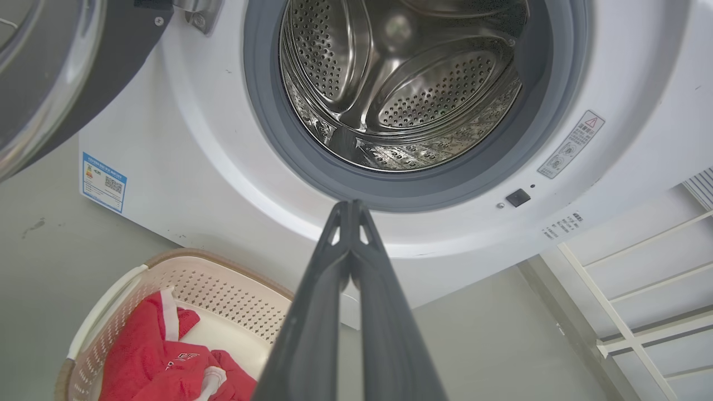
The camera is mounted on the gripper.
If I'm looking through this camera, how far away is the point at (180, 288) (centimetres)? Approximately 44.2 cm.
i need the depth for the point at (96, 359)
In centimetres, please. The camera is 30.0 cm from the point at (96, 359).
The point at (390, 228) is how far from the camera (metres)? 0.421 m.
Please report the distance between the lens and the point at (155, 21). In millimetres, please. Somewhere near 218 mm.
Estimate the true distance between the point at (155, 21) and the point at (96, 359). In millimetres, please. It comes to 375 mm.
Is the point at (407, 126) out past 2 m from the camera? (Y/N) N.
